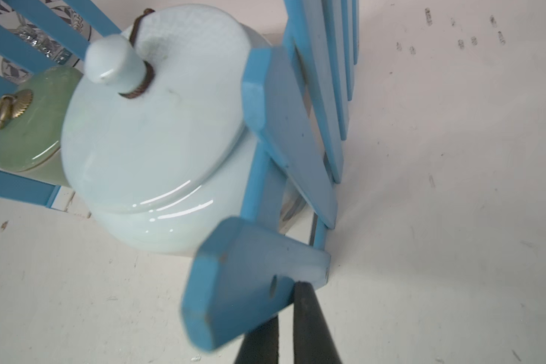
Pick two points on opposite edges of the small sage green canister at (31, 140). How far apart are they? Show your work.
Physical size ≈ 7.7 cm
Endpoints: (27, 177), (39, 73)
Apparent size = √((39 - 27)² + (177 - 73)²) = 105 px
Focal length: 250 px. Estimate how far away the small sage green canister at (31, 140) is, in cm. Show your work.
Distance from the camera = focal length · physical size / apparent size = 250 · 7.7 / 105 = 18.3 cm
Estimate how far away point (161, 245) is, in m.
0.109
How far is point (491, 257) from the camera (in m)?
0.170
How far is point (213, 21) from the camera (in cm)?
12.4
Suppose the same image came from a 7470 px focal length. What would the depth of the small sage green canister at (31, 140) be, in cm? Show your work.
Distance from the camera = focal length · physical size / apparent size = 7470 · 7.7 / 105 = 547.8 cm
